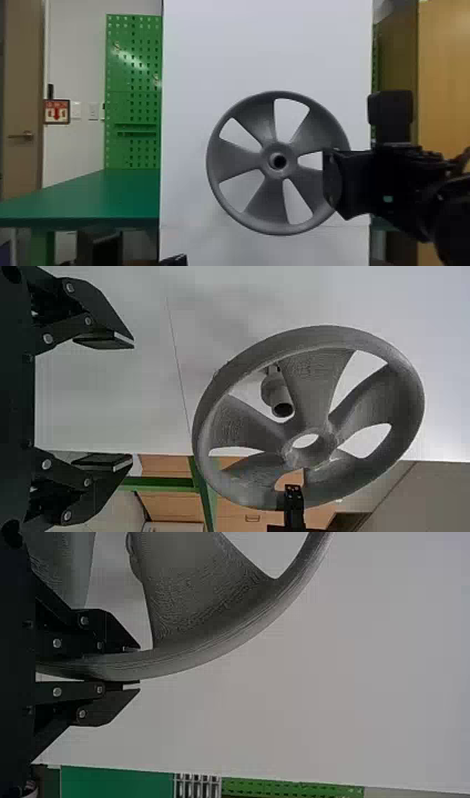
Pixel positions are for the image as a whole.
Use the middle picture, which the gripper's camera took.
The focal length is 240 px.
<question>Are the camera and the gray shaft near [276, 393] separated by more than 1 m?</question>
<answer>no</answer>
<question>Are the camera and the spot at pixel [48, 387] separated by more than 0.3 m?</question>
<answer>yes</answer>
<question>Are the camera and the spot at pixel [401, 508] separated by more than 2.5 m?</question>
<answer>no</answer>
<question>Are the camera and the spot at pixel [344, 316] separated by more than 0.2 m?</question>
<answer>yes</answer>
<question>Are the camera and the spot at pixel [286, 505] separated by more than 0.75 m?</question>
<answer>no</answer>
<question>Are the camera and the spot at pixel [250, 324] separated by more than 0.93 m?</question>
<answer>no</answer>
